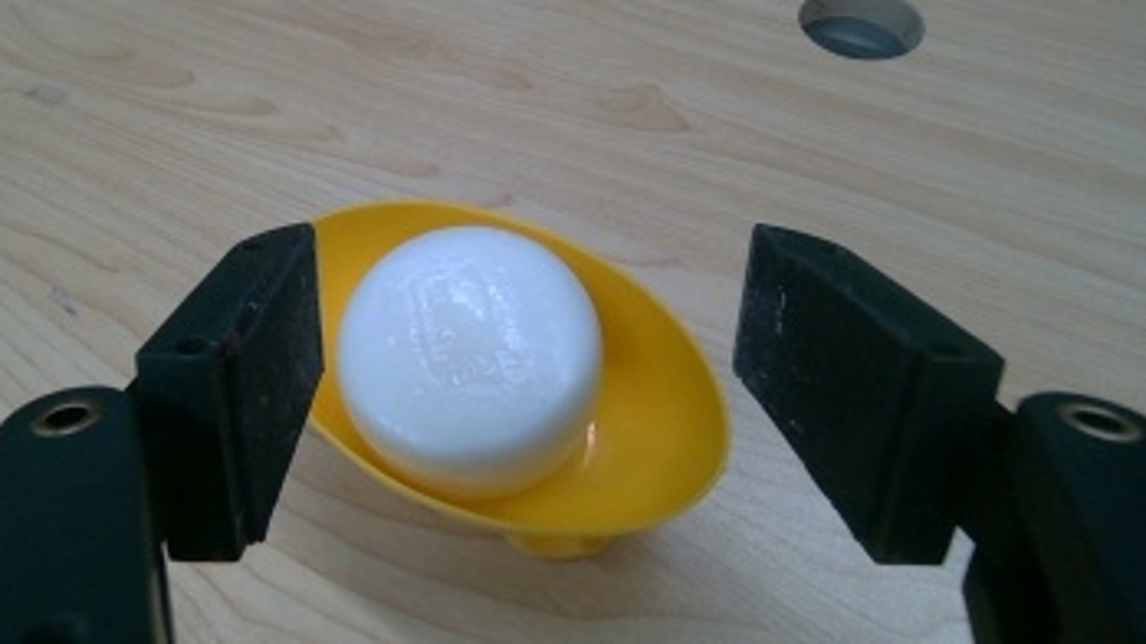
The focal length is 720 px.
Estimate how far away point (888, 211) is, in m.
0.250
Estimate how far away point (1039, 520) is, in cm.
5.7
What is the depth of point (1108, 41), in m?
0.286
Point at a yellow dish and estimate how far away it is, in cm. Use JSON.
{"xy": [645, 468], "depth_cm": 17.0}
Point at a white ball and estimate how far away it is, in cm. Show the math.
Position in the image: (471, 340)
Endpoints: (469, 228), (469, 494)
Span in pixels = 494 - 228 = 266 px
Physical span ~ 6.5 cm
Depth = focal length * physical span / span in pixels = 720 * 6.5 / 266 = 17.6 cm
